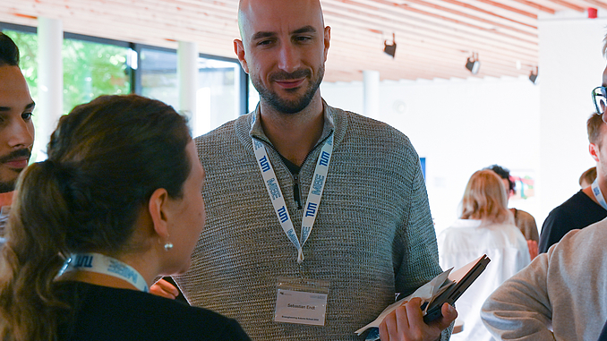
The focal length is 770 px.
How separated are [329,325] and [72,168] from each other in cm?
92

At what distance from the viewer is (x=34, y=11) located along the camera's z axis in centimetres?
960

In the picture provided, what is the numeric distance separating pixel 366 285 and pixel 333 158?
0.34 m

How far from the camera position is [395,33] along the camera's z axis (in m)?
10.6

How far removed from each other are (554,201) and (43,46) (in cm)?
663

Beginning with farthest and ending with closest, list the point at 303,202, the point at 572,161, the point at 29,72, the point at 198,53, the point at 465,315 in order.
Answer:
the point at 198,53, the point at 29,72, the point at 572,161, the point at 465,315, the point at 303,202

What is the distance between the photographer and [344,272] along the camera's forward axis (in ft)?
6.41

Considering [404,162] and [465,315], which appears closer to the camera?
[404,162]

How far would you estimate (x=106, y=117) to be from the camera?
1.23m

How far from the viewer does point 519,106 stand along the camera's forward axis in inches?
604

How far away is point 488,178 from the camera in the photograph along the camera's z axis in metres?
5.13

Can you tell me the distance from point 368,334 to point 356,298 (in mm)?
97

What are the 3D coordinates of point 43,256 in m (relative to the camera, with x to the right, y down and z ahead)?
(-0.39, 0.13, 1.18)

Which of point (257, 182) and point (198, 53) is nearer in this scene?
point (257, 182)

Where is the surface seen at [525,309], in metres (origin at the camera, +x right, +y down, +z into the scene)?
(0.78, 0.48, 2.67)

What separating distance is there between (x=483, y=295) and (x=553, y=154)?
4484 mm

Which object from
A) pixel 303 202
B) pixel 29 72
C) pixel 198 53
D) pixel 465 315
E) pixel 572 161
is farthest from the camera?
pixel 198 53

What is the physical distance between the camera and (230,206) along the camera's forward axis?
2032 mm

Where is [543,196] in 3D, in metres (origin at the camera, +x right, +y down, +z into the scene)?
(2.80, 0.30, 8.96)

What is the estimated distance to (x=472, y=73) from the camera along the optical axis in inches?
585

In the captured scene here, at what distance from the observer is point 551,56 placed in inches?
355

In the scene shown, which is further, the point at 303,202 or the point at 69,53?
the point at 69,53

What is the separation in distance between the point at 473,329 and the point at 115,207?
3851 millimetres
